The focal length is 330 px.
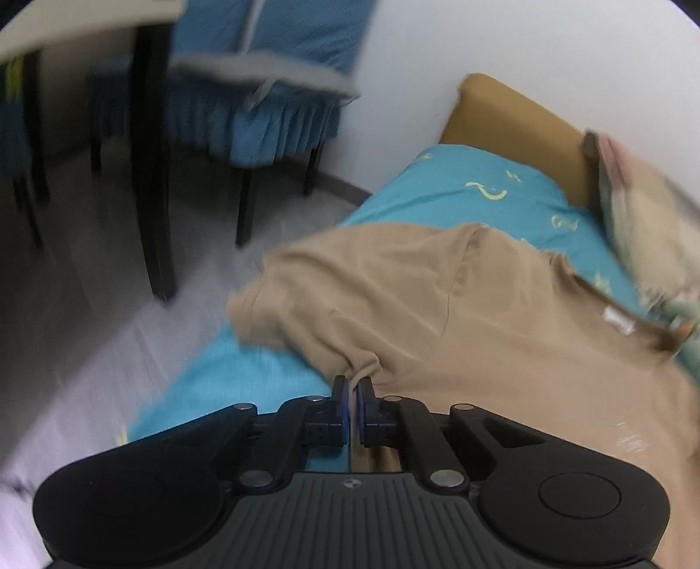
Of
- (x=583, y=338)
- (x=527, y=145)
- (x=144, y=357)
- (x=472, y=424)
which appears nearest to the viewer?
(x=472, y=424)

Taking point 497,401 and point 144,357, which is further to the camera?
point 144,357

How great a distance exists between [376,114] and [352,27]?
0.950 feet

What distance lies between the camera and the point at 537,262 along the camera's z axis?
268 millimetres

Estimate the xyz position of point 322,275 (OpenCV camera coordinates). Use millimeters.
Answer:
(-19, -18, 202)

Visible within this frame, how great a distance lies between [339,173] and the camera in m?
1.026

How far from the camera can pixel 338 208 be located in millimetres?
1031

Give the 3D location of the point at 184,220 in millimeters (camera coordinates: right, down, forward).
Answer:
(-474, -235, 812)

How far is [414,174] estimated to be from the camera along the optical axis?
0.411 metres

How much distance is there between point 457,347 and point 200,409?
0.141m

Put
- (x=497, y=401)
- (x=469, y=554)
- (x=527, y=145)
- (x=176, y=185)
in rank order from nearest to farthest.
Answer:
1. (x=469, y=554)
2. (x=497, y=401)
3. (x=527, y=145)
4. (x=176, y=185)

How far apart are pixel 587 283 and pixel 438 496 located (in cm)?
32.1

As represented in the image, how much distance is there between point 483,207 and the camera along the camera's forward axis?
0.358 metres

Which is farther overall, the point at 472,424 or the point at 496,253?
the point at 496,253

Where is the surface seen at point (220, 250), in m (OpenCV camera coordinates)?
(-0.336, -0.136, 0.772)

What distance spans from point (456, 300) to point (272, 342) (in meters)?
0.119

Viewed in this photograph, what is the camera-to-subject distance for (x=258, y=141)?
23.02 inches

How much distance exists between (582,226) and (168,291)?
83.8 centimetres

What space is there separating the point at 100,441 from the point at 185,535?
568 millimetres

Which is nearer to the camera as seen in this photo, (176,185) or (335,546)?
(335,546)

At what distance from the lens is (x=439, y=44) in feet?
2.163

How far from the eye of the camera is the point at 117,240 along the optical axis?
688mm

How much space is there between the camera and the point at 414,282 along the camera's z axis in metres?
0.210
